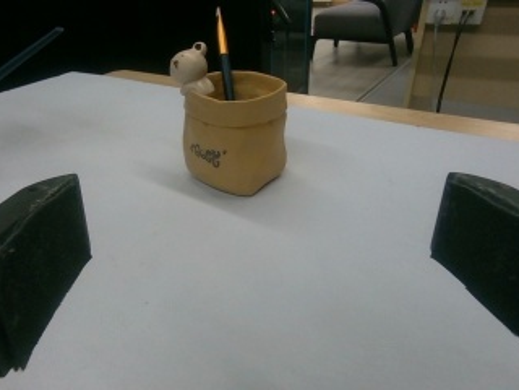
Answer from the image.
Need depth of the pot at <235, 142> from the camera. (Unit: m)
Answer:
About 0.250 meters.
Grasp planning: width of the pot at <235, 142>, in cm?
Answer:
7.8 centimeters wide.
